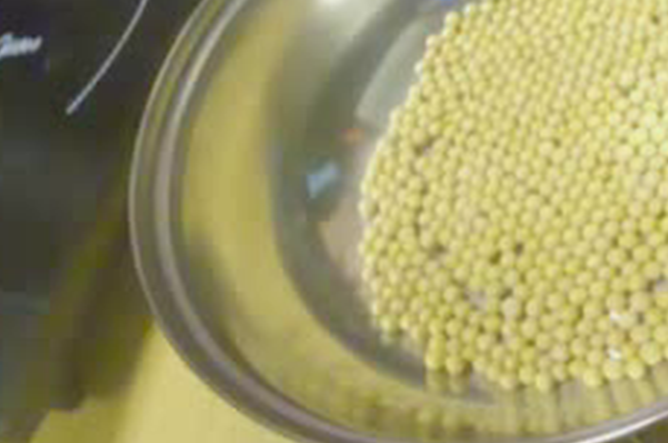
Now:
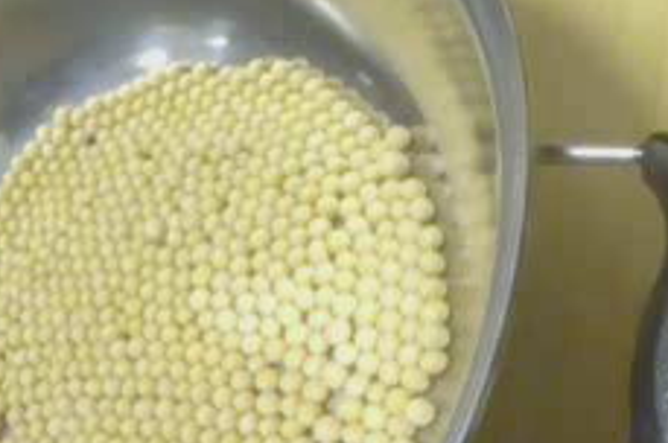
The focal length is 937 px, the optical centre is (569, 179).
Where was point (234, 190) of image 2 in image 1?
[643, 49]
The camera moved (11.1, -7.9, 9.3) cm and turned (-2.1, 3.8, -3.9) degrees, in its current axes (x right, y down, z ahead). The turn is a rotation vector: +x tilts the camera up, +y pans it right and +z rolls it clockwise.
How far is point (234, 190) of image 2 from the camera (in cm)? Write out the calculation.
Match in image 1: (643, 49)
Lens distortion: too large to triangulate
Depth by eye ≈ 26.2 cm
